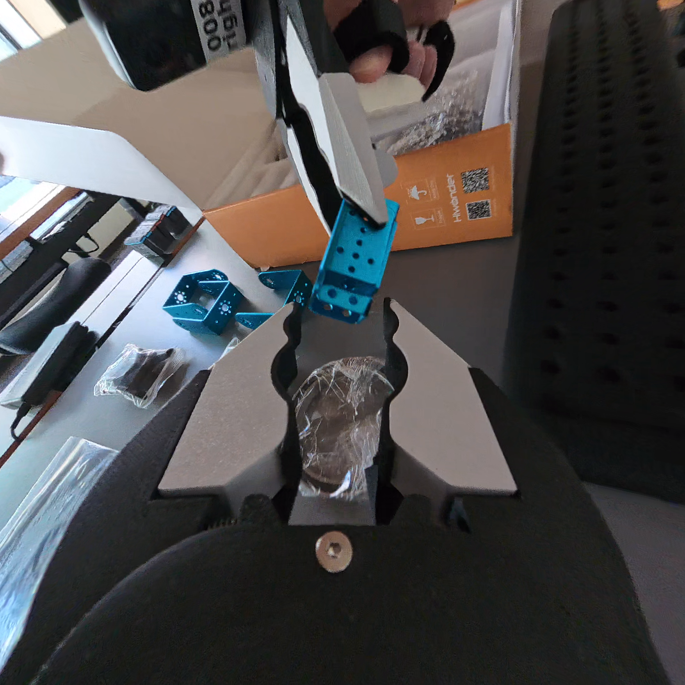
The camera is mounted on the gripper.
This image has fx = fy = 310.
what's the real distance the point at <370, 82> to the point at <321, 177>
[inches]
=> The distance of the point at <370, 82> from the point at <321, 177> is about 2.1 in.
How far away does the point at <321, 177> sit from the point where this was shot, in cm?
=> From where the picture was taken, the point at <321, 177> is about 18.4 cm away.
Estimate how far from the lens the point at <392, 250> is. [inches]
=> The z-distance from the camera to the point at <392, 250> is 11.6 in.
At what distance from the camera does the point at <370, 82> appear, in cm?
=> The estimated depth of the point at <370, 82> from the camera is 14.7 cm.
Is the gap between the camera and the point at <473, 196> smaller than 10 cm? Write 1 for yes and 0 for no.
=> 0
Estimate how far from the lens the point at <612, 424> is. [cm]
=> Looking through the camera, the point at <612, 424> is about 14.4 cm away.
